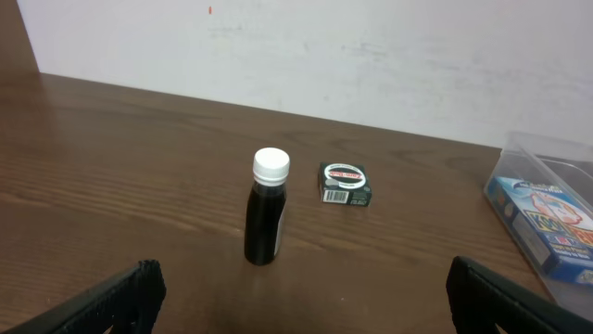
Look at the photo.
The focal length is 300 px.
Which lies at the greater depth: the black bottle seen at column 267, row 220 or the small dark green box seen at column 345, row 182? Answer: small dark green box
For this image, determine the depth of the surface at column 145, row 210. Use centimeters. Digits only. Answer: 33.3
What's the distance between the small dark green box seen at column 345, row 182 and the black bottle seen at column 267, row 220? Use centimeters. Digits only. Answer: 15.3
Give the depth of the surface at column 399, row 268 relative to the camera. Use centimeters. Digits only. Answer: 31.5
